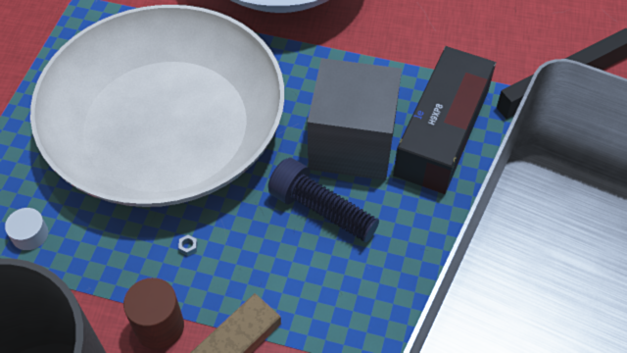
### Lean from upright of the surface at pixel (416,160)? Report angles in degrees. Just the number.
1

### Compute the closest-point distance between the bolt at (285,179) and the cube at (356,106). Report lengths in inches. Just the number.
0.3

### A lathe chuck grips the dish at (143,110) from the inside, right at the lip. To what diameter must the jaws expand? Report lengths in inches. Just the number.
5.7

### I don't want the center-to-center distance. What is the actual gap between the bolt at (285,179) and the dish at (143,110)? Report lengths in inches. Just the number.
0.4

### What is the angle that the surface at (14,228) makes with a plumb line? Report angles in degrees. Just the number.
90

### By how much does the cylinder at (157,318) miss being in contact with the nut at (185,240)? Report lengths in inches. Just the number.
1.2

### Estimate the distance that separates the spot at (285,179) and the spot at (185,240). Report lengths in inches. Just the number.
2.6

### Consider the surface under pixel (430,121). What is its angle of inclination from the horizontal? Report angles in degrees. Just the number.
0

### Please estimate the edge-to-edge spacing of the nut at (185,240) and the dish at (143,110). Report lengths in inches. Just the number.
0.8

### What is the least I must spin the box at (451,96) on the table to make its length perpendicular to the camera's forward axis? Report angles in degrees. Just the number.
66

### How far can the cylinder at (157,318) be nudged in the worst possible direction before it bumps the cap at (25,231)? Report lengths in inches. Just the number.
2.9

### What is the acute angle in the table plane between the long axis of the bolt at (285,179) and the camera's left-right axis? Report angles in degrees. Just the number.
35

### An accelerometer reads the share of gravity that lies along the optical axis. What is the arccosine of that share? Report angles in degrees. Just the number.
33

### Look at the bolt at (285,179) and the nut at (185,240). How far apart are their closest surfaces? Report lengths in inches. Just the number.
1.9

